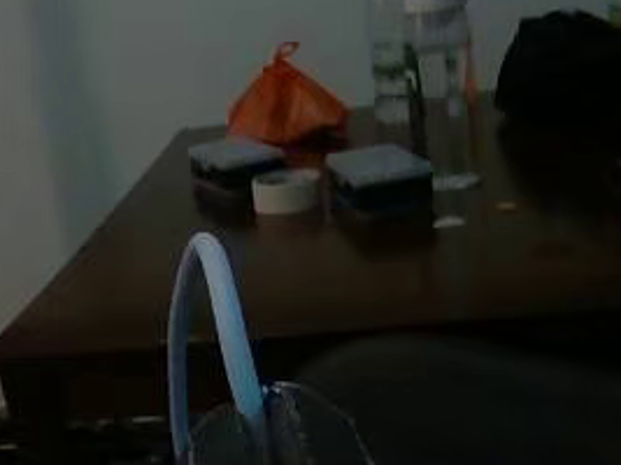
shallower of the spot at (75, 312) and the spot at (119, 245):
The spot at (75, 312).
depth to the spot at (273, 415):
0.096 m.
the spot at (103, 277) range from camera:
0.831 m.
true distance the spot at (103, 277) to the spot at (119, 245):
0.079 m.
the spot at (470, 163) camera depth:
0.978 m.
est. distance the spot at (75, 312) to the spot at (470, 163):
0.430 m.
sensor-to-spot at (450, 96) distance:
0.951 m.
